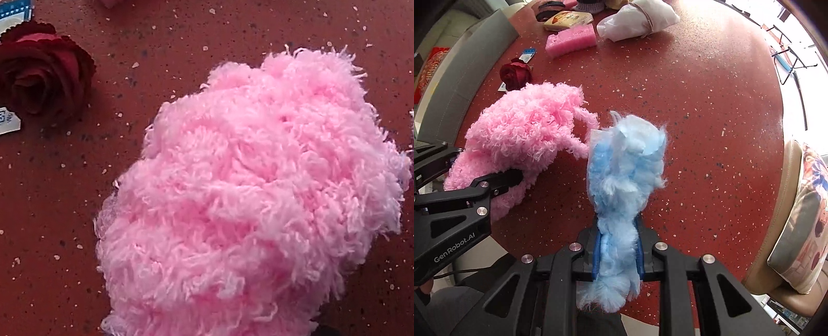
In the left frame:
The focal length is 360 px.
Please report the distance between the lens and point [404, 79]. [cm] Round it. 17 centimeters.
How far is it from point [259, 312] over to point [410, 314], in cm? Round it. 13 centimeters.
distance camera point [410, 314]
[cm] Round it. 14 centimeters.
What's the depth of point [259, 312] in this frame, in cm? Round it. 7 centimeters.
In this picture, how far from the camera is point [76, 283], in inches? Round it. 6 inches.
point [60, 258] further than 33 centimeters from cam No.
